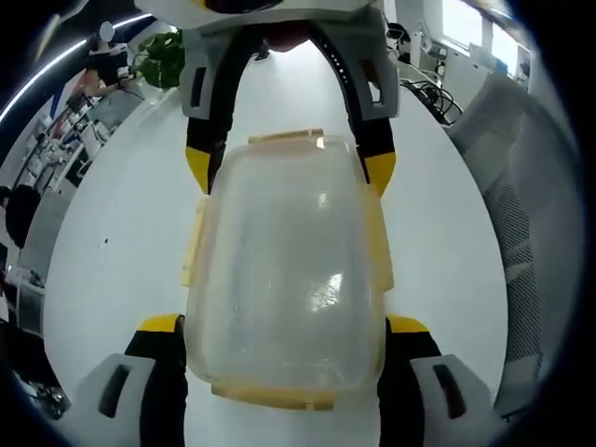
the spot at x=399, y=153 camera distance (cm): 21.5
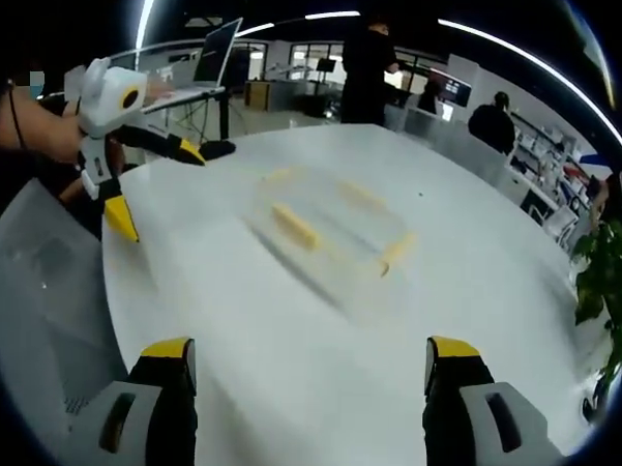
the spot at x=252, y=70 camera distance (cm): 413.7
